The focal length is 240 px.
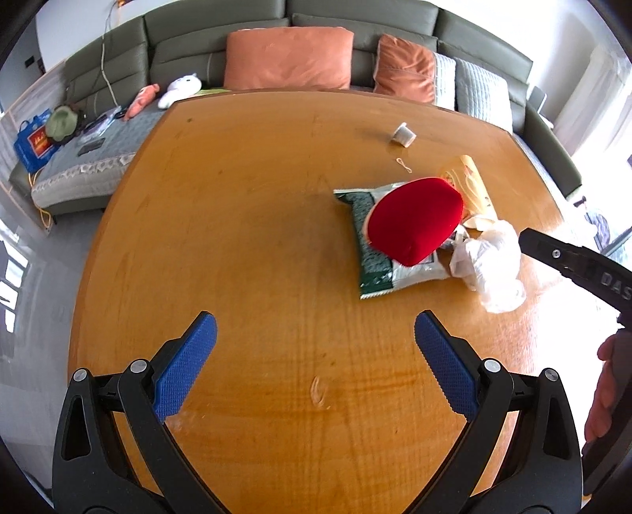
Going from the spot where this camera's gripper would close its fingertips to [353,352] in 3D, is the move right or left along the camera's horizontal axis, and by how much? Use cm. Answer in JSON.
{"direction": "right", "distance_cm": 2.7}

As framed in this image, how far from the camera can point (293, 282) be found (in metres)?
0.193

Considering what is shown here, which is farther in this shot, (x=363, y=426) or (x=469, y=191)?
(x=469, y=191)

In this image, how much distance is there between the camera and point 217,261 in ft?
0.645

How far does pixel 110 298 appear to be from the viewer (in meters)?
0.169

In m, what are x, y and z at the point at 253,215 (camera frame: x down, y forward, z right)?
(-0.036, 0.221, -0.060)

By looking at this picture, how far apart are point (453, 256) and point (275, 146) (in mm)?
231

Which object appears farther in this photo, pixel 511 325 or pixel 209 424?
pixel 511 325

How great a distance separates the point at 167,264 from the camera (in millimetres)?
191

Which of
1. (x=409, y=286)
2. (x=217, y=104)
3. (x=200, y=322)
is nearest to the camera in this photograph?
(x=200, y=322)

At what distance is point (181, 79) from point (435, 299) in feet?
3.961

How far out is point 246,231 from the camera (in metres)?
0.213

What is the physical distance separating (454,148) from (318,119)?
21.4 centimetres

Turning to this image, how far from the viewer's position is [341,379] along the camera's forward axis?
0.523 feet

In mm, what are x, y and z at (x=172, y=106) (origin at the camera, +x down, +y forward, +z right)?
(-274, 331, -269)

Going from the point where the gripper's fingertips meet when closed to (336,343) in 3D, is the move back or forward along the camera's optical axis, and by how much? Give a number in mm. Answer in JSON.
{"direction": "forward", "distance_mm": 42}

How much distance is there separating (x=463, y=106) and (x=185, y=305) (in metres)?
1.250

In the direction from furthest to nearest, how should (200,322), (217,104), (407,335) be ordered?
(217,104), (407,335), (200,322)

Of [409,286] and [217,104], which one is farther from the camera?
[217,104]

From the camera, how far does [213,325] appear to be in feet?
0.338

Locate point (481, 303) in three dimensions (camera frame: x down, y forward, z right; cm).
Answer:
(4.3, 17.6, 14.4)

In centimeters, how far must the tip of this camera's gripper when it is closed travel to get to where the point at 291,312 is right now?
5.5

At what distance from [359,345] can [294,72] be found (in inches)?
39.88

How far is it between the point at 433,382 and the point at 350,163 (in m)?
0.239

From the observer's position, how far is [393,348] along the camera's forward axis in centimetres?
17.2

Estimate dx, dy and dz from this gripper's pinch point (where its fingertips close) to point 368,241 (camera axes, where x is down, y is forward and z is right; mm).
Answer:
(-44, 43, 38)

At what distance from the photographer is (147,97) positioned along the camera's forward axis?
2.539ft
